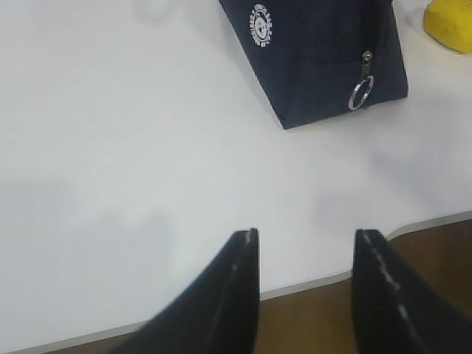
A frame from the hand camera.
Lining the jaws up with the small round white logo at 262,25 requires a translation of 33 millimetres to the left and 28 millimetres up.
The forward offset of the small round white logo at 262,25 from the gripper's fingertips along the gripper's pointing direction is 272 millimetres.
